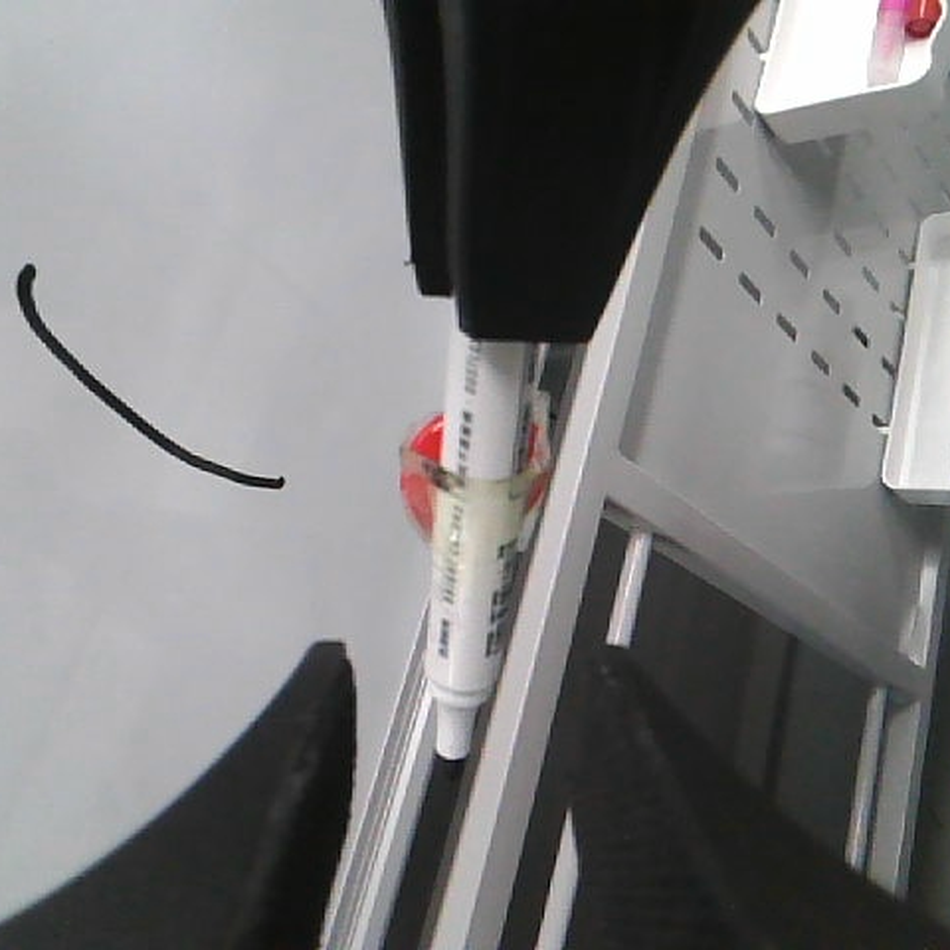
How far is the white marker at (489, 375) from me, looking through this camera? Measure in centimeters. Somewhere near 15.0 cm.
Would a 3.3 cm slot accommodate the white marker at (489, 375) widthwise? Yes
